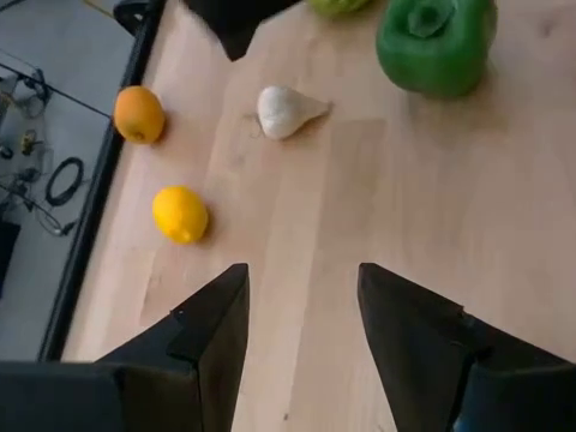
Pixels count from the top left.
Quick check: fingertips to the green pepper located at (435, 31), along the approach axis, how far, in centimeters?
18.6 cm
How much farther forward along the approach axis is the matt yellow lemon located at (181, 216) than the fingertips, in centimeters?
25.1 cm
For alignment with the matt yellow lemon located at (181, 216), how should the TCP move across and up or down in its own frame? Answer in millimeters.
left 93 mm and down 67 mm
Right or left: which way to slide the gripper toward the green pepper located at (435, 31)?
right
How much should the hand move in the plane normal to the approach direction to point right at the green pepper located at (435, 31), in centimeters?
right 9.9 cm and up 8.5 cm
